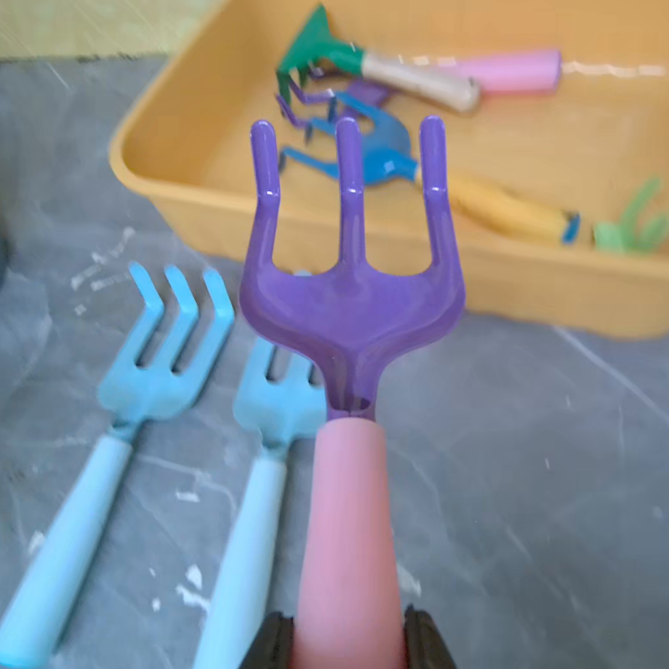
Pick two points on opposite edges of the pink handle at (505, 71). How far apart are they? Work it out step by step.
True span ≈ 7.9 cm
Edges: (446, 71), (561, 71)
Apparent span = 561 − 446 = 115 px
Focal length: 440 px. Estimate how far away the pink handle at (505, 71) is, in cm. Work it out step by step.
Distance from the camera = focal length × true span / apparent span = 440 × 7.9 / 115 = 30.2 cm
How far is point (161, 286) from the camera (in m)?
0.31
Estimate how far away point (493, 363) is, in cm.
24.5
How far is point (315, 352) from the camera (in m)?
0.12
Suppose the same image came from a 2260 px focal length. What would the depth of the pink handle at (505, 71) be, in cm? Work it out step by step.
Distance from the camera = focal length × true span / apparent span = 2260 × 7.9 / 115 = 155.3 cm
